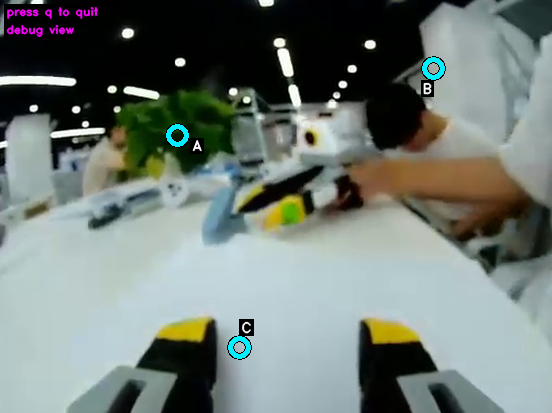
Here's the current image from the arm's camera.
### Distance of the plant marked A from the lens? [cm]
44.3 centimeters.

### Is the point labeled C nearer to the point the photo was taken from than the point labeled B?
Yes.

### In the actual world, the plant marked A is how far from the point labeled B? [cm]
308.9 centimeters.

